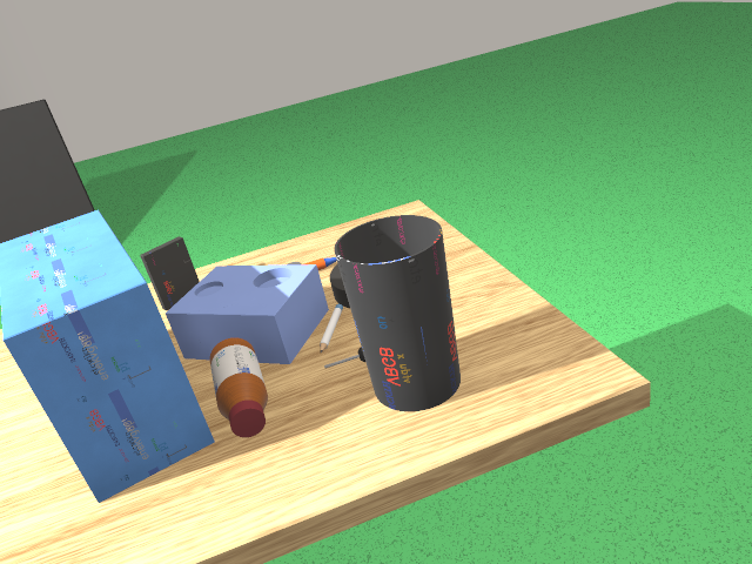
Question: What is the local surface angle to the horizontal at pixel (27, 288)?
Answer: 0 deg

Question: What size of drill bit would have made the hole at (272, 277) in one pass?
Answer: 4.4 cm

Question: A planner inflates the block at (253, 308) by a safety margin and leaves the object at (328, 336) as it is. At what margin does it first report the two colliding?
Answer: 1.1 cm

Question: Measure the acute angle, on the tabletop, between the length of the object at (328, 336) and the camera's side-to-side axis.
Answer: 80 deg

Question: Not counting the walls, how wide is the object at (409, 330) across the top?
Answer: 8.5 cm

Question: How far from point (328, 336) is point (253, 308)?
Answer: 8.5 cm

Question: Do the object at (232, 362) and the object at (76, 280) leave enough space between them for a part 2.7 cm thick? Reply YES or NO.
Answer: NO

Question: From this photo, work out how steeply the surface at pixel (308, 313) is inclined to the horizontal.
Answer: 90 deg

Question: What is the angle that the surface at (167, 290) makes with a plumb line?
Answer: 0 deg

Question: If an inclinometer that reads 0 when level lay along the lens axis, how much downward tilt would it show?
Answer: 28 deg

